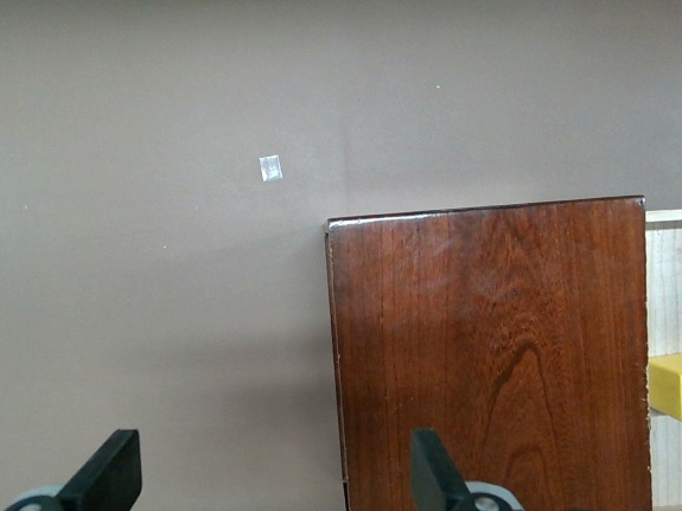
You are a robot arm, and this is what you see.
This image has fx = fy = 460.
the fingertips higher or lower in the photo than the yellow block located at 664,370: lower
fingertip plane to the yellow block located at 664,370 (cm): 27
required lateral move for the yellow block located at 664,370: right
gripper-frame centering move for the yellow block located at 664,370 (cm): right by 35, then down by 6
